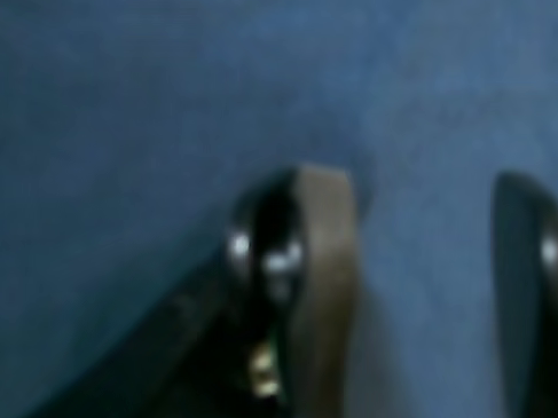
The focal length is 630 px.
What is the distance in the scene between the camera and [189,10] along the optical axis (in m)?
0.137

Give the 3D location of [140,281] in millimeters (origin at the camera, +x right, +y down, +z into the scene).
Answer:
(-26, 15, 134)

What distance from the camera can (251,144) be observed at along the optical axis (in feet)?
0.447

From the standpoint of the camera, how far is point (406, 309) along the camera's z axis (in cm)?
13.5

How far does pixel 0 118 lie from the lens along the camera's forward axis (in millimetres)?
133

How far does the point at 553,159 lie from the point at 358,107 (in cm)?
4.8

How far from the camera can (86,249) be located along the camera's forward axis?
0.436 feet

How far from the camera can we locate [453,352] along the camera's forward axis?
5.30 inches

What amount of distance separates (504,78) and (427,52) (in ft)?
0.062

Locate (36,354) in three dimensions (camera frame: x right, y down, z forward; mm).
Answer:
(-45, 28, 132)

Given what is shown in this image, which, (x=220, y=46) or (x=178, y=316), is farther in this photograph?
(x=220, y=46)

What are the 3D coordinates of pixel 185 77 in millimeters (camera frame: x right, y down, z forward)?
(-17, -26, 136)

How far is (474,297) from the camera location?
135 millimetres

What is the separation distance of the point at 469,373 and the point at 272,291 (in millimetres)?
68

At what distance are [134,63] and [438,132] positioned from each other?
6.3cm

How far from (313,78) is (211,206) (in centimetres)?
3.4

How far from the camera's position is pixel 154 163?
13.5cm

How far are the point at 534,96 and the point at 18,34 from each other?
106mm

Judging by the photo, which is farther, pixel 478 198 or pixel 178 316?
pixel 478 198

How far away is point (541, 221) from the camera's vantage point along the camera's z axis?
0.084 metres
